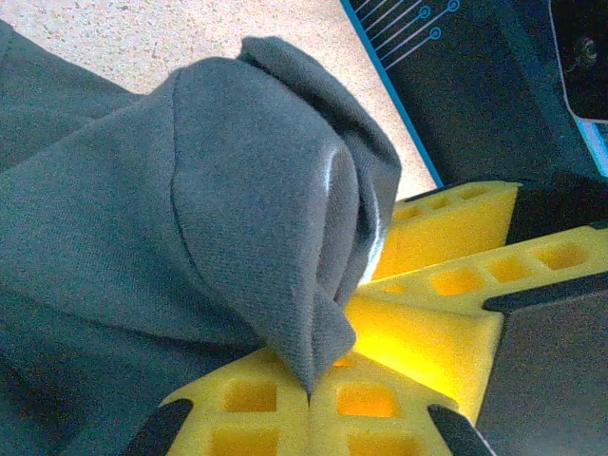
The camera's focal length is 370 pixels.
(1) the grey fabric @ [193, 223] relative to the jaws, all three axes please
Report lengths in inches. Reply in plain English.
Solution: 0.9 inches left, 1.6 inches up and 0.1 inches back, relative to the hand.
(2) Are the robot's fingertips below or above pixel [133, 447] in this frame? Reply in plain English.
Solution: In the frame, the robot's fingertips are above pixel [133, 447].
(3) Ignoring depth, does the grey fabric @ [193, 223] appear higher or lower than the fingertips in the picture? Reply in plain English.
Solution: In the picture, the grey fabric @ [193, 223] appears higher than the fingertips.
